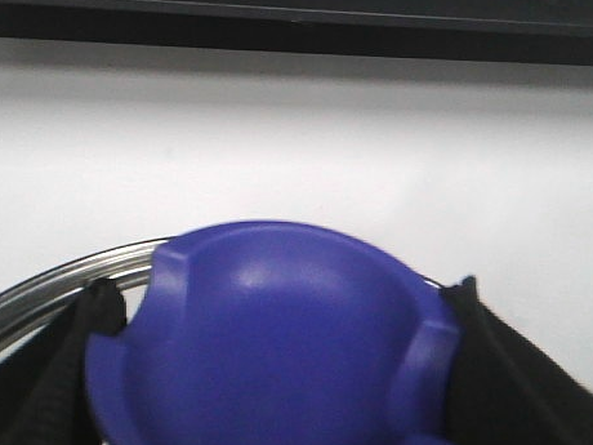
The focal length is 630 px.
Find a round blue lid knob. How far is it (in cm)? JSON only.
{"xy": [285, 352], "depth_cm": 11.2}
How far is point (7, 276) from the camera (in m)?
0.399
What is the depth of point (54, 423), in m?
0.081
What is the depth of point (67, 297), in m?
0.227
